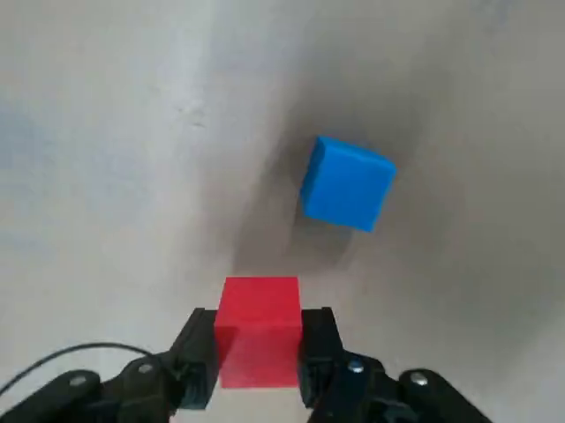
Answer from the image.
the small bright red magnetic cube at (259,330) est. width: 3.1 cm
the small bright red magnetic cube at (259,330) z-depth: 12.4 cm
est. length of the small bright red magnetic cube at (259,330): 4.4 cm
